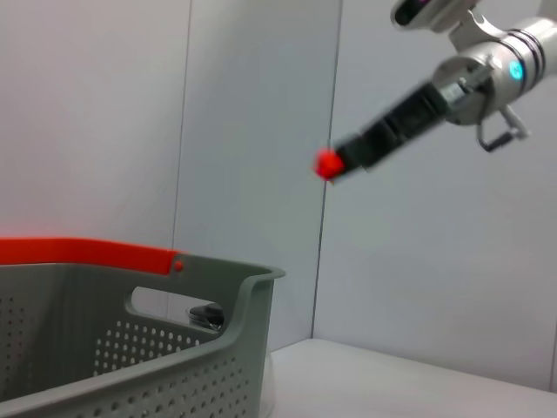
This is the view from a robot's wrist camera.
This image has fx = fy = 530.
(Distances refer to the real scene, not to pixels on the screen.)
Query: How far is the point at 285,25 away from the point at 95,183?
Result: 42.7 centimeters
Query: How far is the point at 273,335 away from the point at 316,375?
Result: 12.3 centimeters
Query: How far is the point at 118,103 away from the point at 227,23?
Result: 21.9 centimeters
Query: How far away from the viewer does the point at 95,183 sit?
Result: 55.1 centimeters
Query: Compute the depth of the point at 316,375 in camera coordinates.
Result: 77.3 centimeters
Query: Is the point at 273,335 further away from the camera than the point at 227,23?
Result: yes
